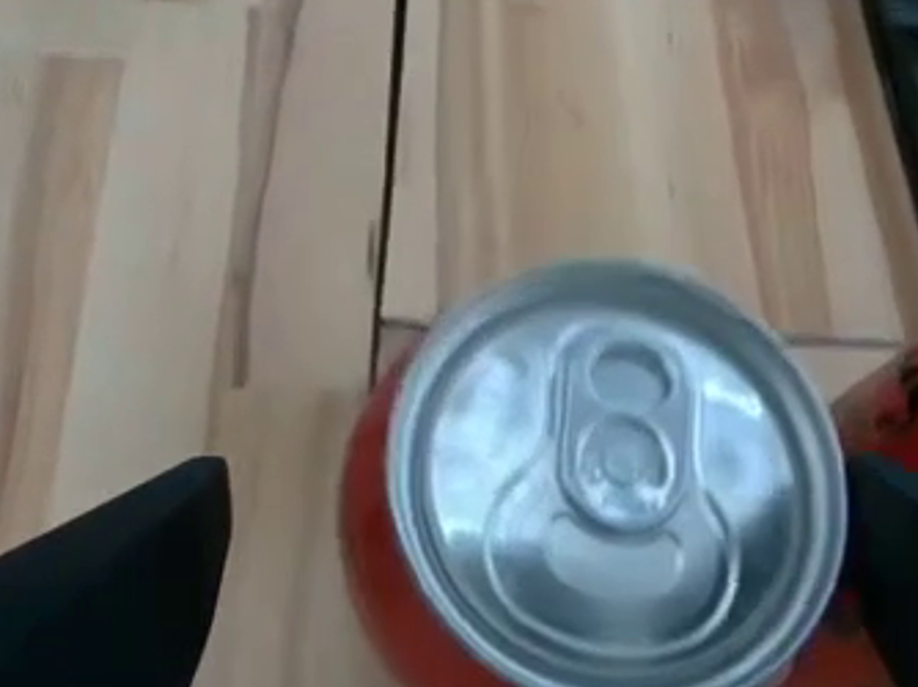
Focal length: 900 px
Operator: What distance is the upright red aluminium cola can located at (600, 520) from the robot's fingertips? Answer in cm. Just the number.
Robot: 1.2
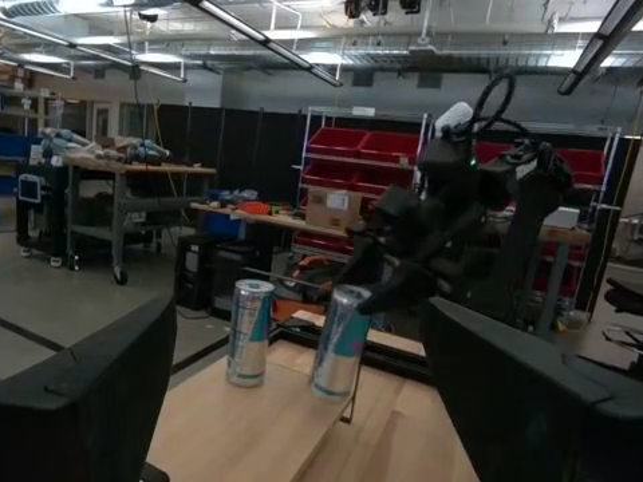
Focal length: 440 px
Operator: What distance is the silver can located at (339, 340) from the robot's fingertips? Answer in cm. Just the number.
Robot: 42.4
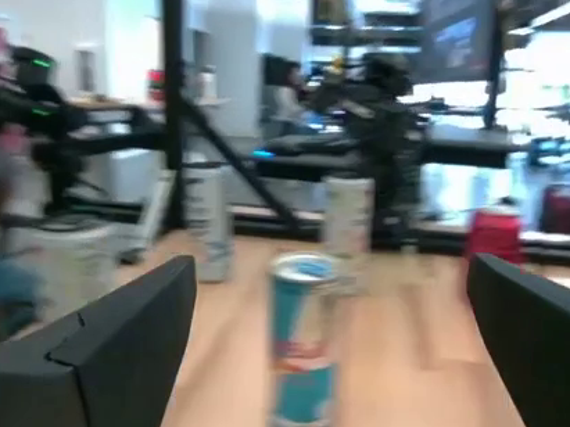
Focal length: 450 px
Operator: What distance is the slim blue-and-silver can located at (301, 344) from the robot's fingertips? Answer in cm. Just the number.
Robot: 22.5
